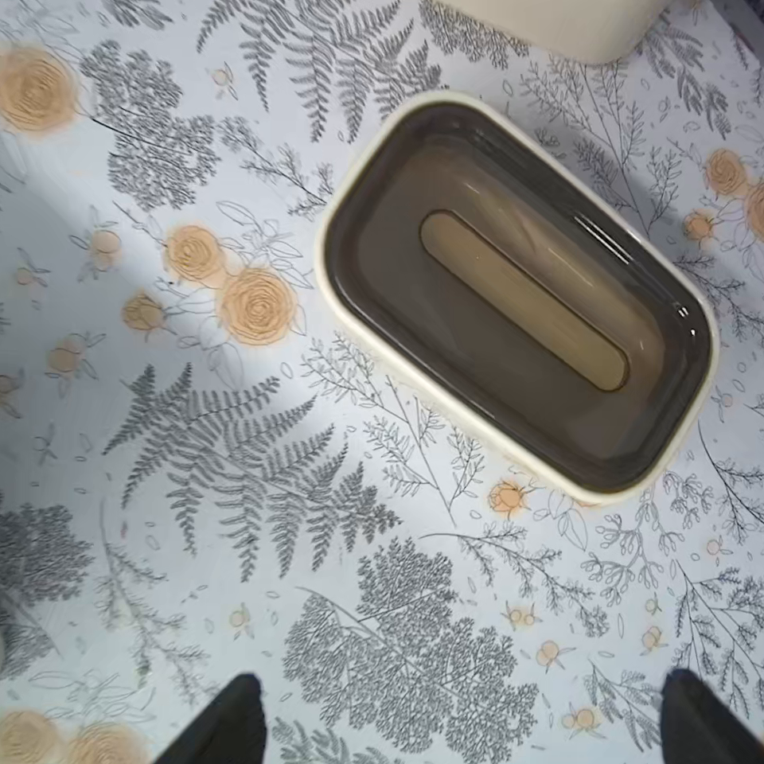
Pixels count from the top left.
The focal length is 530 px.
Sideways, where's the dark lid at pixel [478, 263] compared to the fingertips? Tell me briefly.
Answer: It's 0.8 centimetres right.
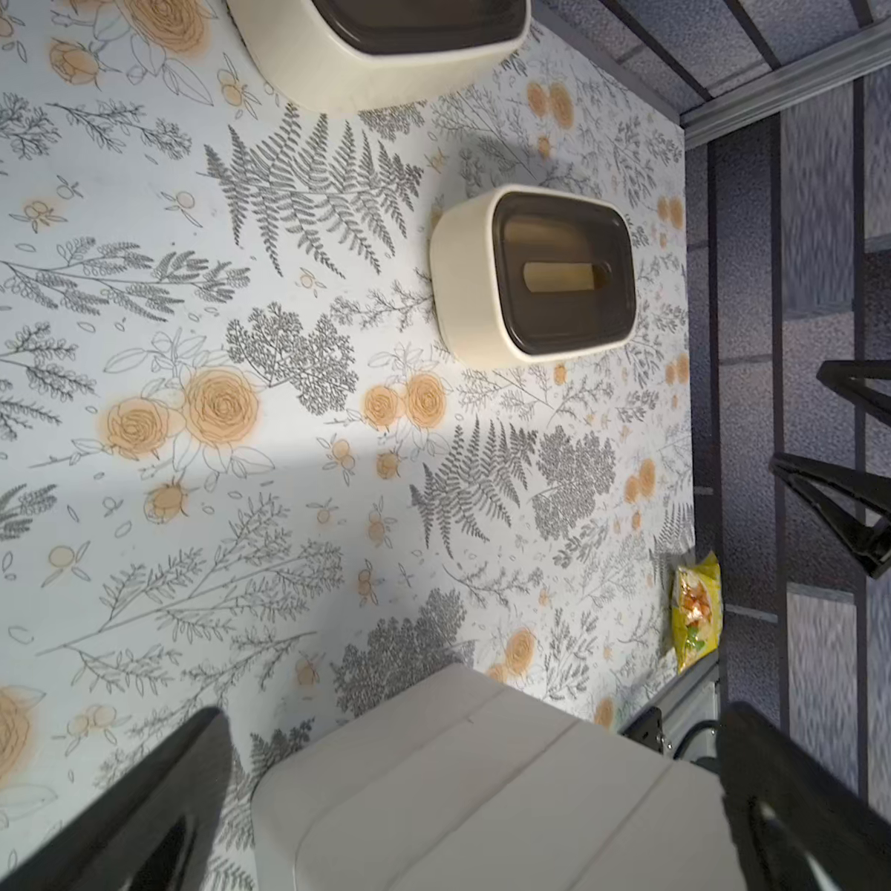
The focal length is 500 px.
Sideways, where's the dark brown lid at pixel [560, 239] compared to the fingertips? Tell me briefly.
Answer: It's 7.4 centimetres right.
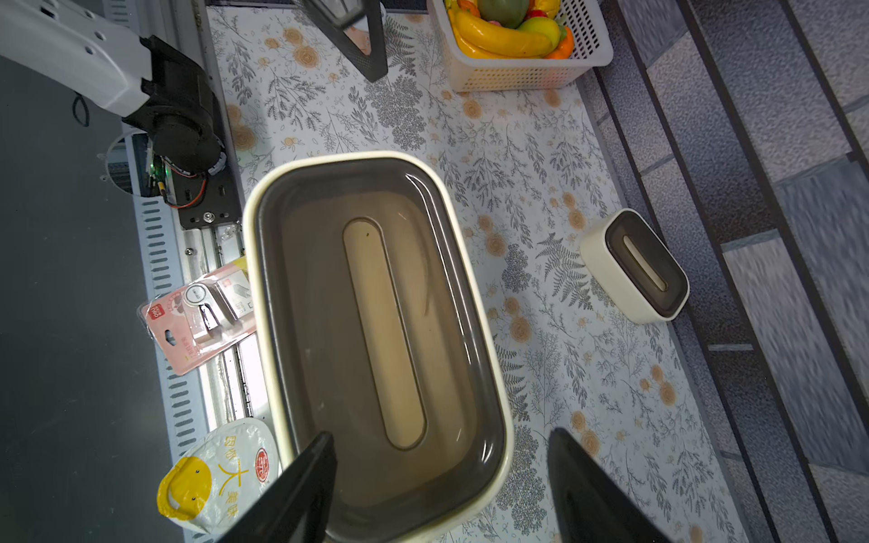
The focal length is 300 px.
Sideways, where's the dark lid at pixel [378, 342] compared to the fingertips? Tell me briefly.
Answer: It's 3.7 centimetres left.
